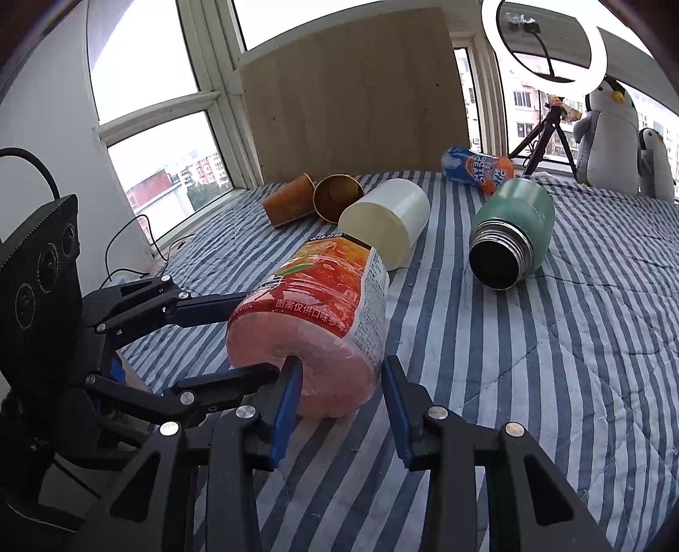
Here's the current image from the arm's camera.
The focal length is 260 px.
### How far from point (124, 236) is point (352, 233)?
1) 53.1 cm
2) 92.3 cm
1

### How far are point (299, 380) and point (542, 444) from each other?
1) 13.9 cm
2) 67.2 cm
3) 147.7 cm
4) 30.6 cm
1

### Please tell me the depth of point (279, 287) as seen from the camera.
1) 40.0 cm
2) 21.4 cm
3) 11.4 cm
3

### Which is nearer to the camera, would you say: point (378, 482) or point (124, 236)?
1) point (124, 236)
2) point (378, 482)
2

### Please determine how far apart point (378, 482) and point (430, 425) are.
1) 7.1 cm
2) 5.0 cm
1

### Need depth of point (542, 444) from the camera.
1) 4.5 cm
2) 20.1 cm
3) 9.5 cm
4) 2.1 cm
3

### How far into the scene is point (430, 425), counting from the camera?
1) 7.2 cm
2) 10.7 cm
1

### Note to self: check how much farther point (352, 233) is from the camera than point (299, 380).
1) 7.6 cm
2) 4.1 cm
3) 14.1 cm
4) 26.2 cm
3

